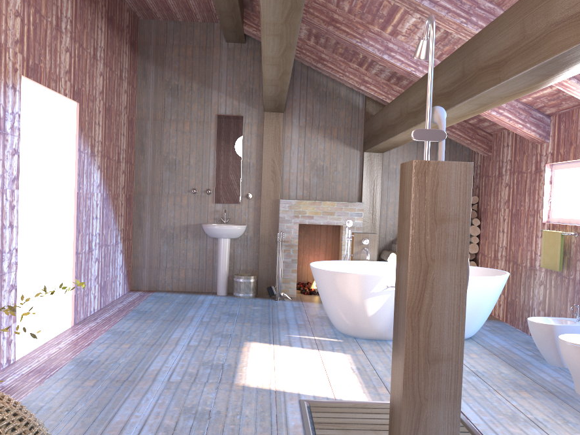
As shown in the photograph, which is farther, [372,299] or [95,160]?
[95,160]

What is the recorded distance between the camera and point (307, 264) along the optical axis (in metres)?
9.11

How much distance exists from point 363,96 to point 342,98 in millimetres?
288

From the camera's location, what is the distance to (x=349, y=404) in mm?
3659

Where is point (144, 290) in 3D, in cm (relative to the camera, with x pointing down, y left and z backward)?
(99, 198, -786)

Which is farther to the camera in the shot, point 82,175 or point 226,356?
point 82,175

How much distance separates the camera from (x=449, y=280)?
8.10 ft

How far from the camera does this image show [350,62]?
23.5 ft

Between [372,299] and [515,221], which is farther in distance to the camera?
[515,221]

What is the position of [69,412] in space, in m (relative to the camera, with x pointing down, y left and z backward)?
(1.14, 1.29, -3.37)

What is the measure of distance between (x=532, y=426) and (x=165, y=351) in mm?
2813

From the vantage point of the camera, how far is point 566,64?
2.75 m

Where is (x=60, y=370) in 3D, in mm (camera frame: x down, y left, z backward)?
(1103, 1653, -4159)

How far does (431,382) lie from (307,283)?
6343 mm

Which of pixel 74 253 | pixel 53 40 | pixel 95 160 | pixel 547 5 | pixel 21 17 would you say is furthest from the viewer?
pixel 95 160

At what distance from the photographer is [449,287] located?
247 centimetres

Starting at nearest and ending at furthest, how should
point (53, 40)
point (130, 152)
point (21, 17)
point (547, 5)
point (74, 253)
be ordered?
point (547, 5)
point (21, 17)
point (53, 40)
point (74, 253)
point (130, 152)

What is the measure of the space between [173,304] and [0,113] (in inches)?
135

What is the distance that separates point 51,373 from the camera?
161 inches

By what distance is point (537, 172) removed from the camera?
595cm

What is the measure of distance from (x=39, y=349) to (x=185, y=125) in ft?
12.9

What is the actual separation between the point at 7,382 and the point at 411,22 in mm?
4280

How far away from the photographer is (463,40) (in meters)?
4.97
